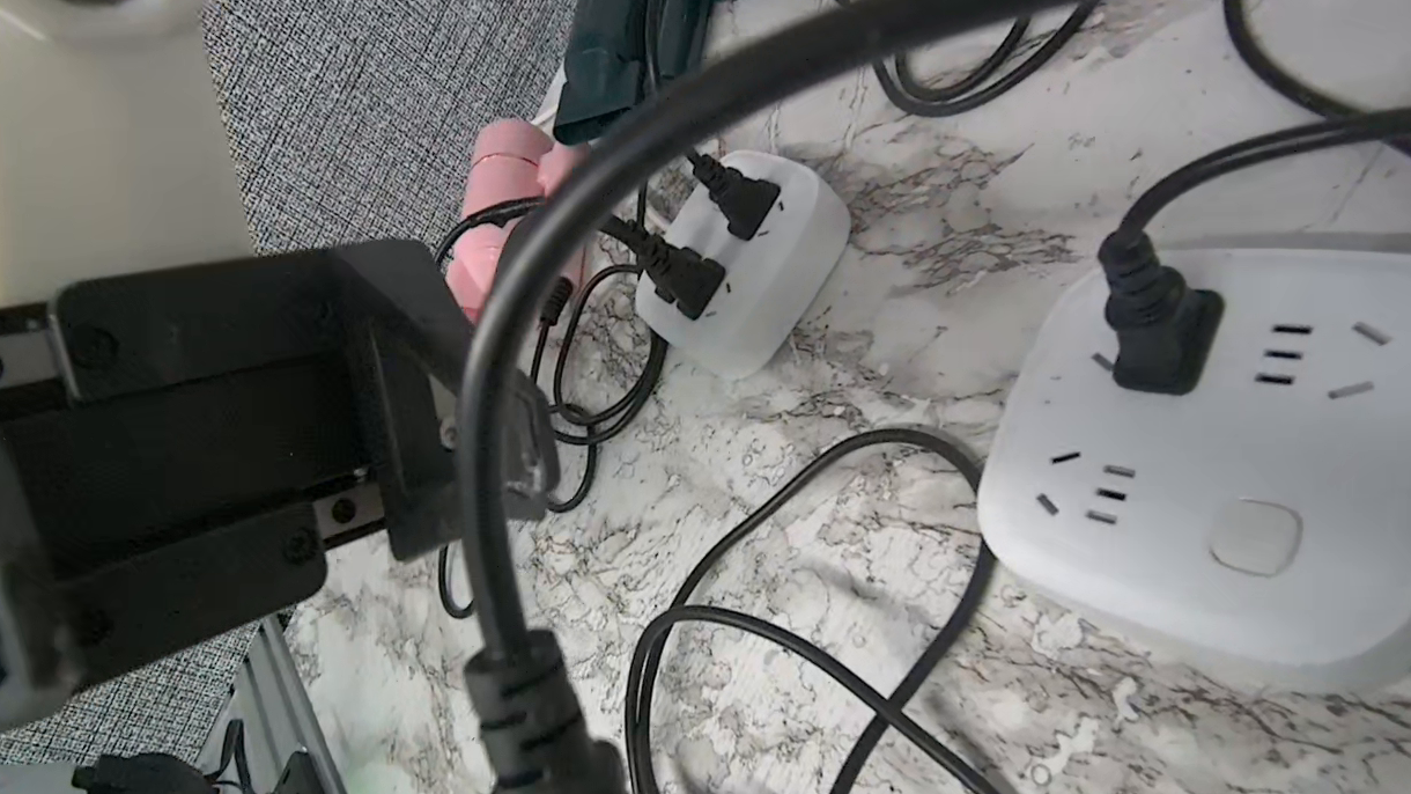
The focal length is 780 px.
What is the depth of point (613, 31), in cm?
55.2
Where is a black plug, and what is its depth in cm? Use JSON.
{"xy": [1159, 315], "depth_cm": 19.4}
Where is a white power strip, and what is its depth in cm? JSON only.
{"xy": [1251, 522], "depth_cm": 18.2}
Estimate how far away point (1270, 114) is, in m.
0.245
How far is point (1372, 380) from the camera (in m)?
0.176
